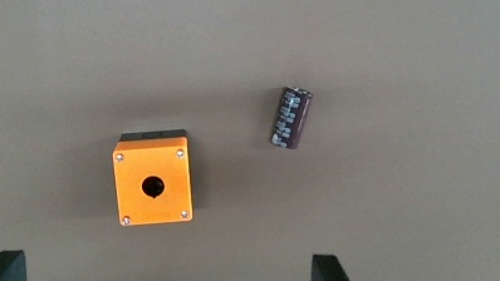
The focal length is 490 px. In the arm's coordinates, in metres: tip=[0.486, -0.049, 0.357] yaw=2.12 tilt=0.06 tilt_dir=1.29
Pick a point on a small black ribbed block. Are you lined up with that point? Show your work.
Small black ribbed block: at (292, 117)
Where the gripper would land: (179, 93)
Error right in the image ≈ 0.116 m
Error up in the image ≈ -0.024 m
Image right, in the arm's axes = (cos(yaw), sin(yaw)) = (cos(2.12), sin(2.12)) = (-0.522, 0.853)
Image up, in the arm's axes = (-sin(yaw), cos(yaw)) = (-0.853, -0.522)
Move = error right × image right + error up × image up = 0.116 × (-0.522, 0.853) + (-0.024) × (-0.853, -0.522) = (-0.040, 0.111) m
Target = tip + move = (0.486, -0.049) + (-0.040, 0.111) = (0.446, 0.062) m
Distance to move = √((-0.040)² + 0.111²) = 0.118 m
Lined up (within 0.02 m)? 0.118 ≥ 0.02, so no
